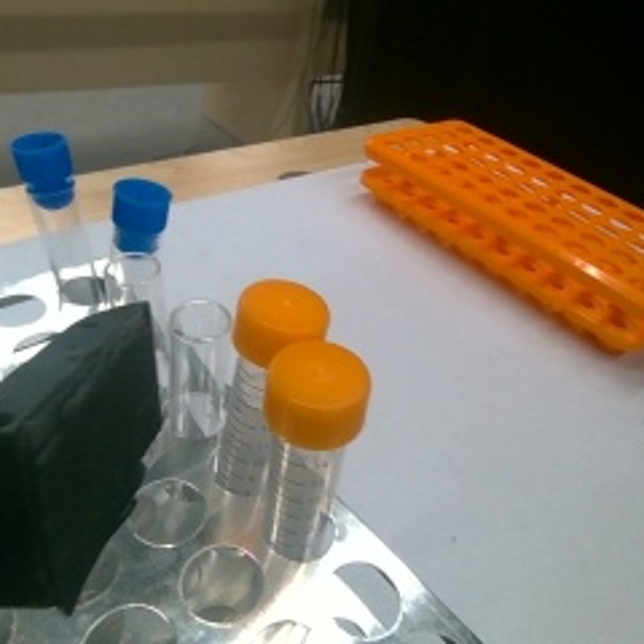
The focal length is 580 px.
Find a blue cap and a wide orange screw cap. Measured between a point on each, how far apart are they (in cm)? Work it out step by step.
Blue cap: pixel (143, 197), depth ≈ 16.5 cm
Wide orange screw cap: pixel (317, 390), depth ≈ 11.2 cm
Offset across the image ≈ 7.1 cm
Depth offset = 16.5 - 11.2 = 5.3 cm
Total distance = √(offset across the image² + depth offset²) = √(7.1² + 5.3²) = 8.9 cm
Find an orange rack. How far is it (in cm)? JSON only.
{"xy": [591, 256], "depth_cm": 35.4}
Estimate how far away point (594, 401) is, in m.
0.324
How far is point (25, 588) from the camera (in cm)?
6.6
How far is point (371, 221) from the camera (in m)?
0.440
